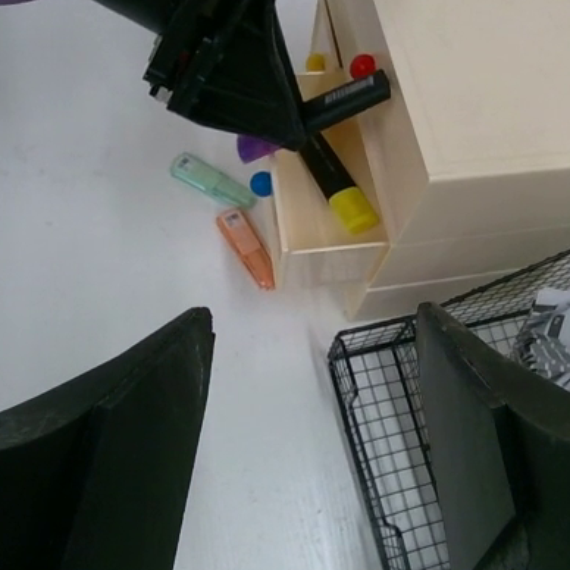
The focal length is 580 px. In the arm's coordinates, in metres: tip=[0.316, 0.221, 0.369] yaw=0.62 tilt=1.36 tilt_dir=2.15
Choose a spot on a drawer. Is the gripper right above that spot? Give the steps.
Drawer: at (529, 118)
Spot straight below the gripper: (246, 472)
Error right in the picture ≈ 0.137 m
Error up in the picture ≈ 0.165 m
Picture right, in the arm's axes = (cos(yaw), sin(yaw)) = (cos(0.62), sin(0.62)) = (0.814, 0.581)
Picture up, in the arm's axes = (-sin(yaw), cos(yaw)) = (-0.581, 0.814)
Move = error right * picture right + error up * picture up = 0.137 * (0.814, 0.581) + 0.165 * (-0.581, 0.814) = (0.016, 0.214) m
Goal = tip + move = (0.316, 0.221) + (0.016, 0.214) = (0.332, 0.435) m
Length of the move = sqrt(0.016^2 + 0.214^2) = 0.215 m
Lined up (within 0.02 m)? 0.215 >= 0.02, so no
